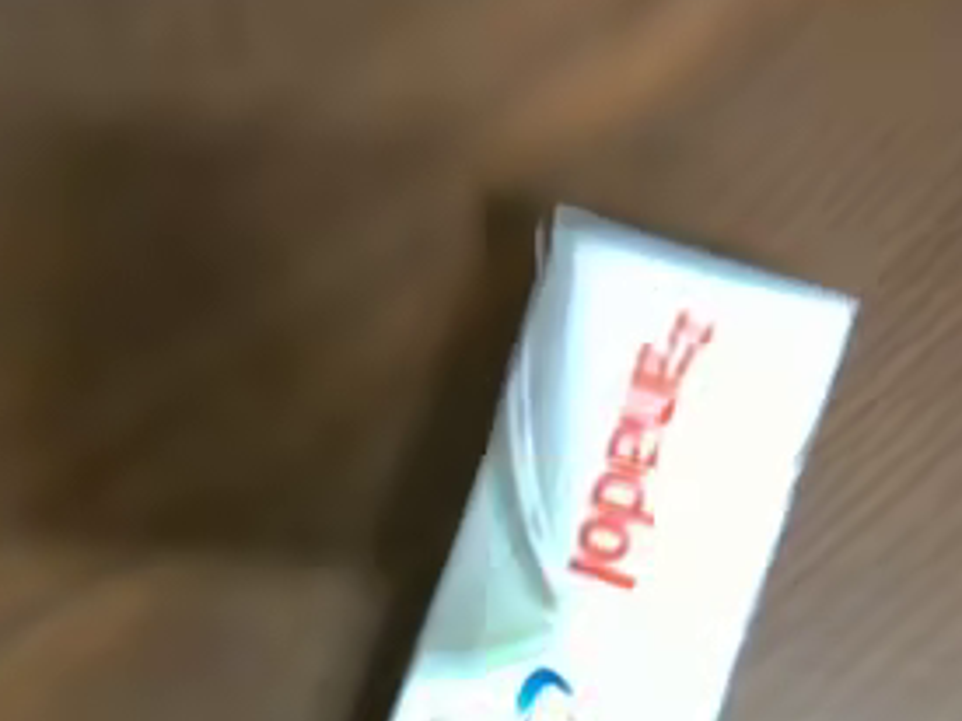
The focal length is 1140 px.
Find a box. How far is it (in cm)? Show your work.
Position in the image: (603, 652)
Edge pixels: (435, 594), (727, 691)
Apparent size = sqrt((727 - 435)^2 + (691 - 594)^2) = 308 px
Actual size ≈ 4.6 cm
Distance from the camera = focal length * actual size / apparent size = 1140 * 4.6 / 308 = 17.0 cm
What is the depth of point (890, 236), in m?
0.192
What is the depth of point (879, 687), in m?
0.191
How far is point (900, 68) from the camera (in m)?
0.193
